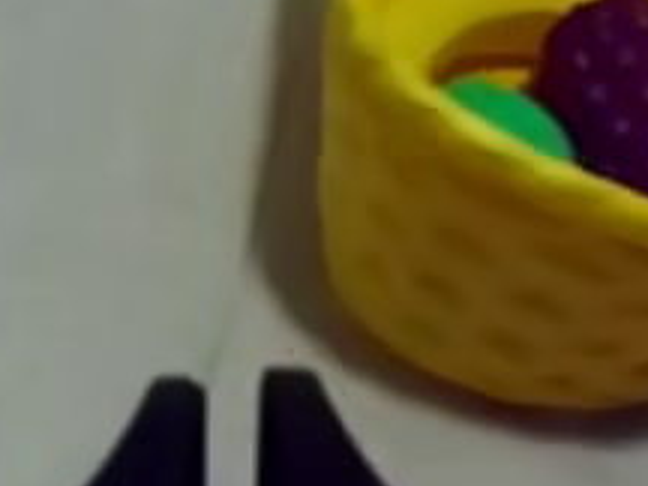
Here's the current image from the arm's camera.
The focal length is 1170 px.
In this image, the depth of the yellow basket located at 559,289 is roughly 0.28 m.
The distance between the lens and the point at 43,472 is 0.28 m.
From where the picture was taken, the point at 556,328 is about 0.29 m away.
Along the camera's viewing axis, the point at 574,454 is 0.33 m out.
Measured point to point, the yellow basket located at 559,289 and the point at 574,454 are 0.08 m apart.
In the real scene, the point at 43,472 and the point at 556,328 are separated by 0.13 m, point to point.
